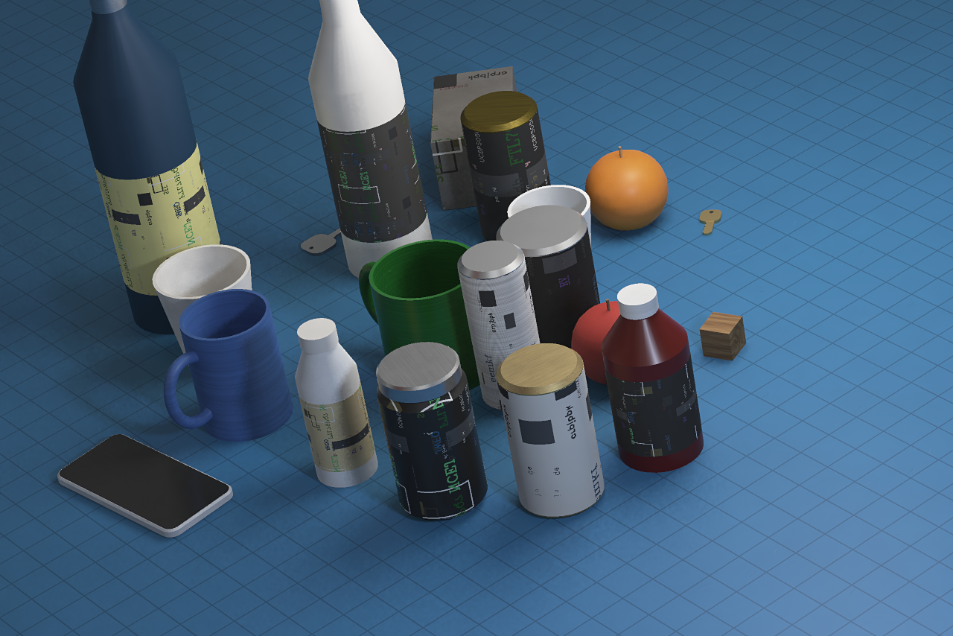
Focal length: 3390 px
* **3D distance between the can at 502,153 and the block at 722,336:** 1 ft
* **point 39,534 distance to camera:** 9 ft
* **point 352,69 depth from viewpoint:** 9 ft
* **range to point 160,221:** 9 ft
* **distance from camera to the can at 502,153:** 9 ft
* **the block at 722,336 distance from viewpoint:** 9 ft
* **the bottle at 651,385 depth value:** 8 ft
* **point 540,509 camera distance:** 8 ft
